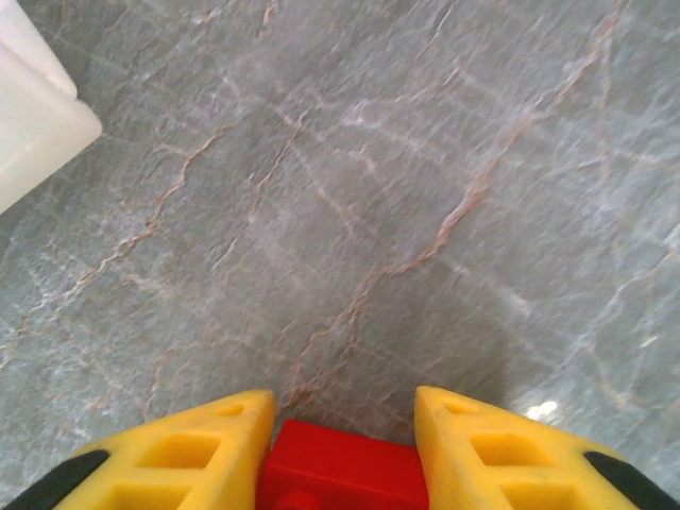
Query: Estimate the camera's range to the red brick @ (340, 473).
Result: roughly 0.079 m
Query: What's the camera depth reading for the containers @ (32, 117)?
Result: roughly 0.067 m
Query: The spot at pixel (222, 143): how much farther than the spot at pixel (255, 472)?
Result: roughly 0.023 m
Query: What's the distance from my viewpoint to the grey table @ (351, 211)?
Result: roughly 0.095 m
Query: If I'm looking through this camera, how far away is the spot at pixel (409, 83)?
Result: roughly 0.092 m
